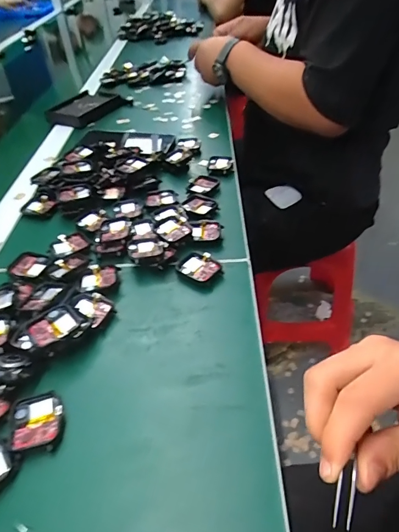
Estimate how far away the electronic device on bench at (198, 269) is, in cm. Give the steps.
Edge pixels: (175, 268), (222, 268)
Physical span: about 5.0 cm
Apparent span = 222 - 175 = 47 px
Focal length: about 380 px
Distance = focal length * physical span / apparent span = 380 * 5.0 / 47 = 40.4 cm
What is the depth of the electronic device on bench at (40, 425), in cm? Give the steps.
Edge pixels: (50, 392), (50, 451)
Physical span: about 4.5 cm
Apparent span = 451 - 392 = 59 px
Distance = focal length * physical span / apparent span = 380 * 4.5 / 59 = 29.0 cm
